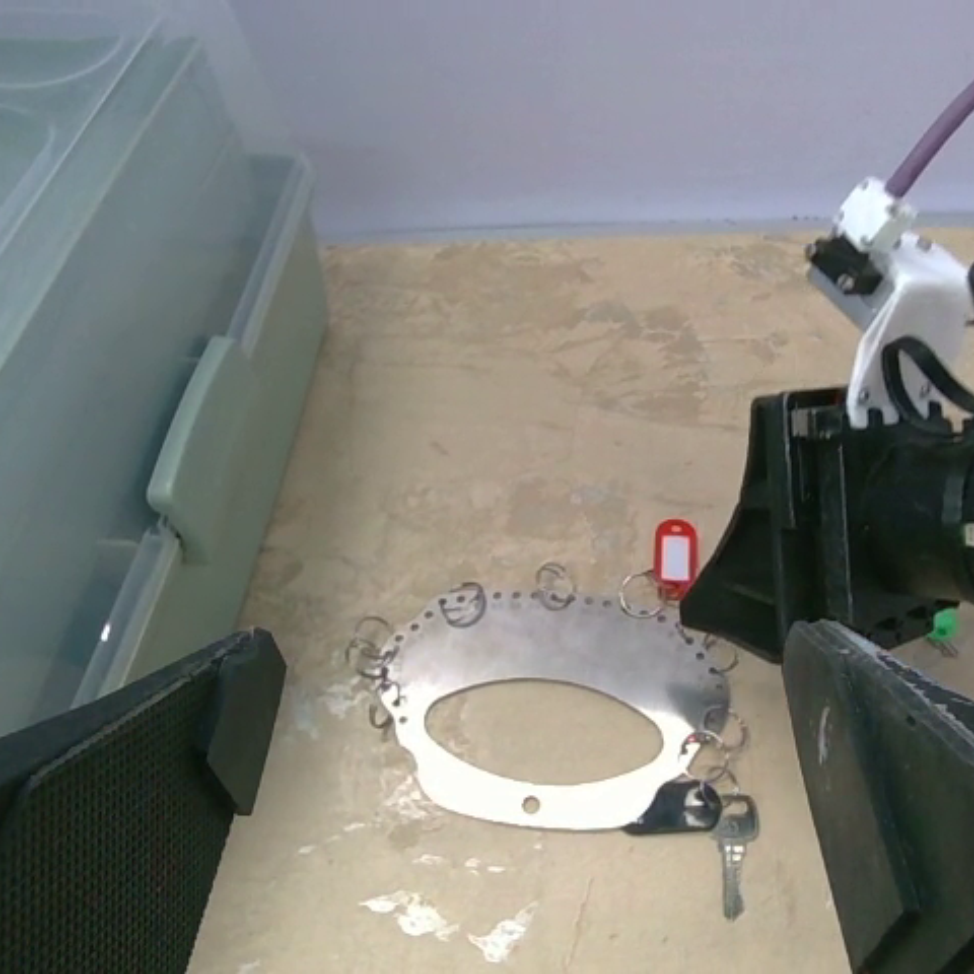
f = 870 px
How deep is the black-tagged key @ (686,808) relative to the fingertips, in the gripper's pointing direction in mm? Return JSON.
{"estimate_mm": 76}
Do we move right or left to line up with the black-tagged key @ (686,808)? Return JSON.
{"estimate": "right"}
